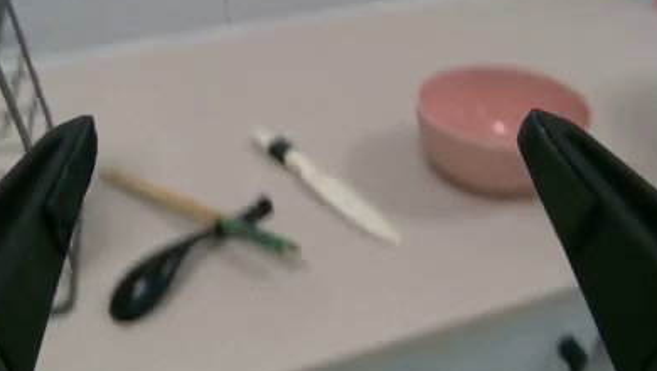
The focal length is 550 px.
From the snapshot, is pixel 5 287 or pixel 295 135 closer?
pixel 5 287

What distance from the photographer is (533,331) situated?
18.35 inches

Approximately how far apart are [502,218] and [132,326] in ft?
1.019

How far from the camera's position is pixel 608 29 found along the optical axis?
82.9cm

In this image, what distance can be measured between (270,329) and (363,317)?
0.214 ft

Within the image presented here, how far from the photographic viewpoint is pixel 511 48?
0.774m

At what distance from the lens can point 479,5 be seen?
0.916 metres

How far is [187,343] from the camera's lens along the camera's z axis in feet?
1.219

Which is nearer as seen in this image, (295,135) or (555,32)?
(295,135)

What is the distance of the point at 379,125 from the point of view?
0.604m

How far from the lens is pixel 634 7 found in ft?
2.958

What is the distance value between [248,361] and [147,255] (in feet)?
0.443

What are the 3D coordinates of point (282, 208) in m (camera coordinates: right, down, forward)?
(-0.042, 0.020, 0.490)

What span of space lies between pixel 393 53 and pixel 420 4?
20.6 cm

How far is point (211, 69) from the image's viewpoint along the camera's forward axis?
0.727m

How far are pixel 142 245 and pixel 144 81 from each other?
326 millimetres

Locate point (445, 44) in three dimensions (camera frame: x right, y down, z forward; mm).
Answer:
(163, -199, 787)

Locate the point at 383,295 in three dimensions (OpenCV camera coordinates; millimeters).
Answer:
(39, 80, 410)

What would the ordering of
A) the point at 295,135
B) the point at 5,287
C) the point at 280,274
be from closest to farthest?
the point at 5,287
the point at 280,274
the point at 295,135

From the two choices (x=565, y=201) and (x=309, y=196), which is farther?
(x=309, y=196)

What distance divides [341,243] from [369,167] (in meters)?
0.113

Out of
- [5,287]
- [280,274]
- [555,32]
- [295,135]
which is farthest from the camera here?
[555,32]

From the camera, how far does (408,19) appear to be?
0.869 metres
